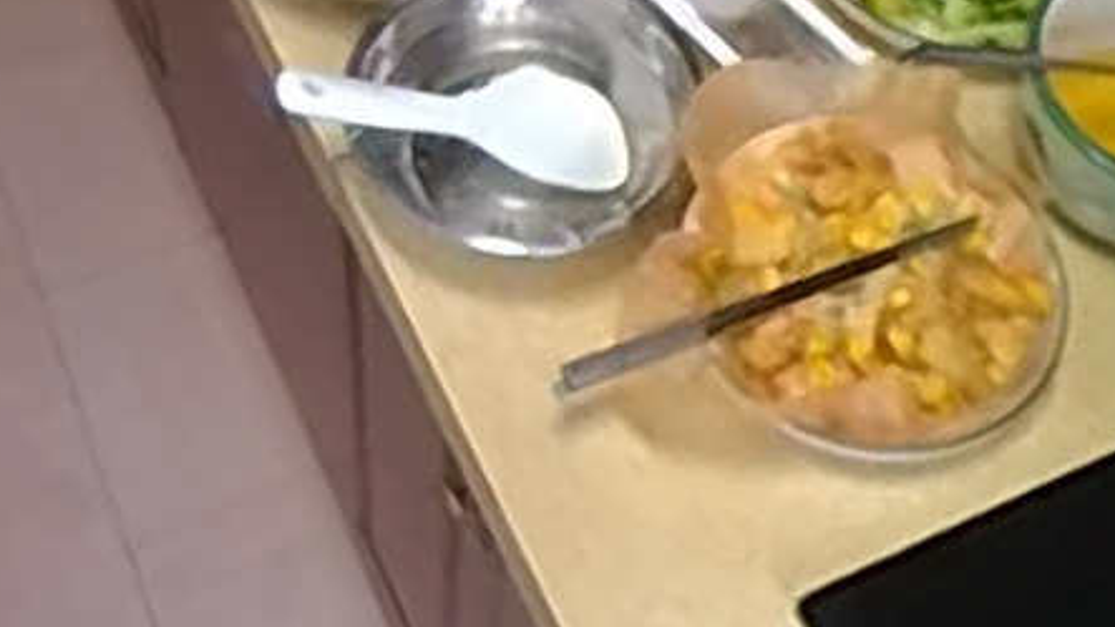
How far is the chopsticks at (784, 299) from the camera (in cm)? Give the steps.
Edge pixels: (554, 387), (976, 219)
Physical size across the view ≈ 21.0 cm
Size in the image = √((976 - 554)² + (387 - 219)²) = 454 px
Focal length ≈ 1730 px
Distance = focal length × physical size / size in the image = 1730 × 21.0 / 454 = 80.0 cm
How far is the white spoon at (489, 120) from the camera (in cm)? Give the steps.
Edge pixels: (278, 74), (630, 173)
Physical size across the view ≈ 17.8 cm
Size in the image = √((630 - 278)² + (173 - 74)²) = 366 px
Distance = focal length × physical size / size in the image = 1730 × 17.8 / 366 = 84.1 cm
